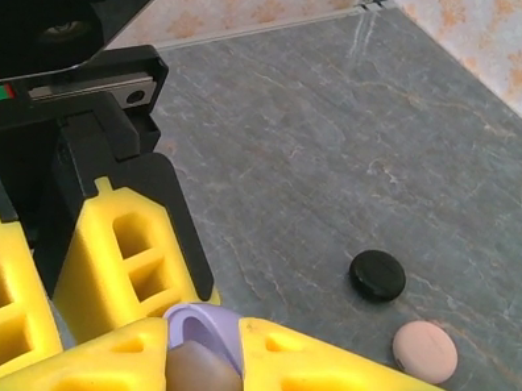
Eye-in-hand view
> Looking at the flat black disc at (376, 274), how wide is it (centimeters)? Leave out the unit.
4.8
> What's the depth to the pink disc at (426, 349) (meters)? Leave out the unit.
0.412
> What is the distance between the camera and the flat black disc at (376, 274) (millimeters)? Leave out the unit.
456
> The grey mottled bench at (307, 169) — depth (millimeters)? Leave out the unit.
564
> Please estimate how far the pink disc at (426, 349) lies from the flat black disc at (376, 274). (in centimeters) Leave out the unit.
7.2
